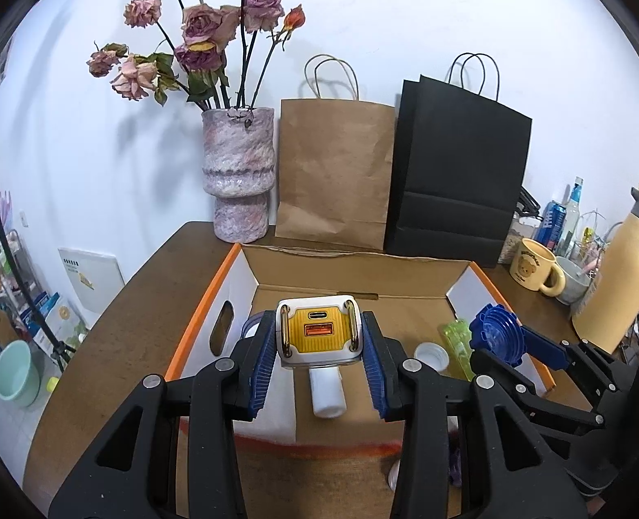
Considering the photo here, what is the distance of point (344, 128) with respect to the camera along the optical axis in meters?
0.380

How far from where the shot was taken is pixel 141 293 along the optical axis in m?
0.300

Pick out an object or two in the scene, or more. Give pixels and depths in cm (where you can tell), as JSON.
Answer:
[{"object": "thermos", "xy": [617, 279]}, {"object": "black bag", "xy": [458, 181], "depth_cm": 36.5}, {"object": "open cardboard box", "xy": [352, 275], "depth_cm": 32.8}, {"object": "brown bag", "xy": [336, 173], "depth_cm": 41.3}]

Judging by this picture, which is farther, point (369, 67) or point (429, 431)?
point (369, 67)

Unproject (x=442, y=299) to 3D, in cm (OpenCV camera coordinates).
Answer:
(18.6, 6.1, 34.4)

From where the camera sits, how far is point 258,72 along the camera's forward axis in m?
0.368

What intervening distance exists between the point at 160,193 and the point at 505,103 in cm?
82.7

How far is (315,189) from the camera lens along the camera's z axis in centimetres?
43.2

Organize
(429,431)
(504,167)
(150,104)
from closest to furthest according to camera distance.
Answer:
1. (429,431)
2. (504,167)
3. (150,104)

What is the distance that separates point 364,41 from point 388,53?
5.2 cm

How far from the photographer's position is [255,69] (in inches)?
14.36

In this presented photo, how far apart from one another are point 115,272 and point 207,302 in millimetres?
705

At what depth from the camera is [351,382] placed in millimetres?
228

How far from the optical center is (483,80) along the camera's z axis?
0.340 meters

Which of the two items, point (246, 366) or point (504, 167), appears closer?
point (246, 366)

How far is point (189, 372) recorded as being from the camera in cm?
15.9

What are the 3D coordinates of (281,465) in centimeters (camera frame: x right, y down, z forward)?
(-3.0, 16.6, 15.0)

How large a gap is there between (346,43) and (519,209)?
464 mm
